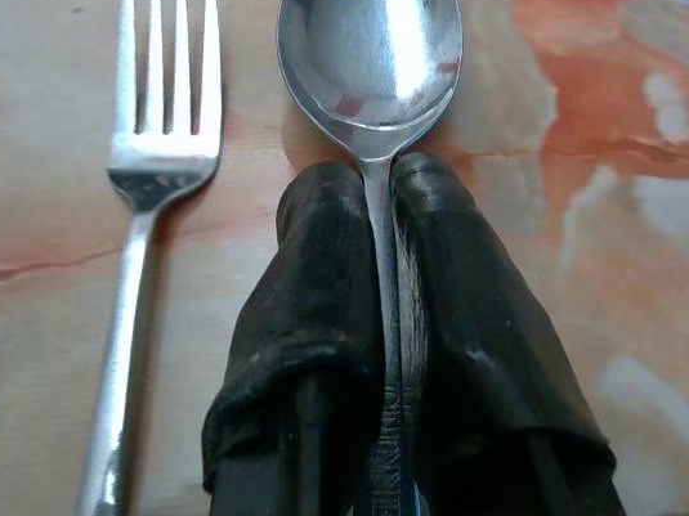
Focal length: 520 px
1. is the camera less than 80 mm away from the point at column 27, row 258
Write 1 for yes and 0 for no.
0
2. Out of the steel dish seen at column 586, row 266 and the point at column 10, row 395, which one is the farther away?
not in the image
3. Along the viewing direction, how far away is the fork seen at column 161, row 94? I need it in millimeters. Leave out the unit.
117
